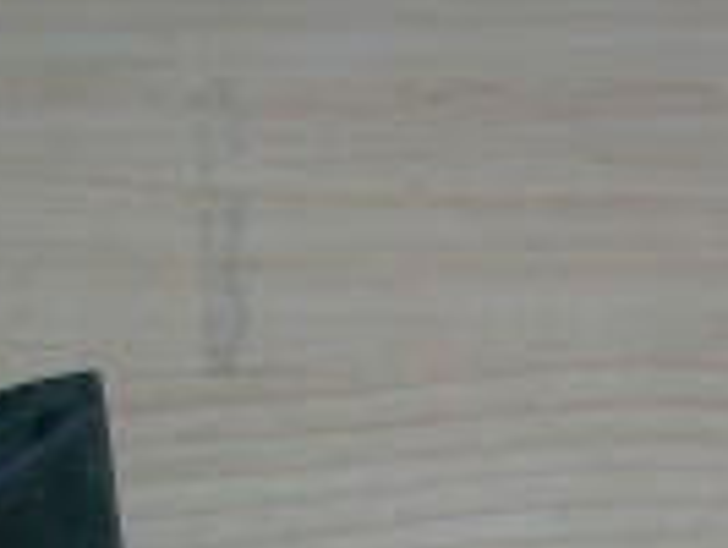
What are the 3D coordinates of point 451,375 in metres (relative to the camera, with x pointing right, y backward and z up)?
(0.018, -0.243, -0.021)

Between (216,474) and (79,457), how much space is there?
0.133 metres

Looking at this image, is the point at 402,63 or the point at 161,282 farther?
the point at 402,63

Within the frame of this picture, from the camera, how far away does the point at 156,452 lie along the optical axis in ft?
0.733

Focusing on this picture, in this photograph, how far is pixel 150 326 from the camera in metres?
0.260

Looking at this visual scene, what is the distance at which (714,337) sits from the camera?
0.830ft

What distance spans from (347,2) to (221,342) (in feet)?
0.702

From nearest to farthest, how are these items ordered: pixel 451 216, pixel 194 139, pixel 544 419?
pixel 544 419 < pixel 451 216 < pixel 194 139

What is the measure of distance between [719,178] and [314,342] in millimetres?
133

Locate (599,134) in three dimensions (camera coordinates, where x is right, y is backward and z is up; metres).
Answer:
(0.069, -0.346, 0.041)

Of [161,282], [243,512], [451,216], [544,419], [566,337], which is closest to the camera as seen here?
[243,512]

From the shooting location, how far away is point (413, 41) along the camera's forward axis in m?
0.407

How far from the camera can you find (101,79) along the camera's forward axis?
0.374 meters

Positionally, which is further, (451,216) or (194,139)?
(194,139)

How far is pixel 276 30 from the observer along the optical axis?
41.4 cm

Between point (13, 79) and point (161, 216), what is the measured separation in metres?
0.097

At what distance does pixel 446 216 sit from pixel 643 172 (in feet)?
0.200

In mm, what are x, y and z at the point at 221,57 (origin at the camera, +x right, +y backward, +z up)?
(-42, -390, 66)

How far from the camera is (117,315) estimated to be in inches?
10.37

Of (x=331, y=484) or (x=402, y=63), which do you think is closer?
(x=331, y=484)

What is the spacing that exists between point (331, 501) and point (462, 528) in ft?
0.079

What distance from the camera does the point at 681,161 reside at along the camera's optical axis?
0.330 meters

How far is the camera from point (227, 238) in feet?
0.960
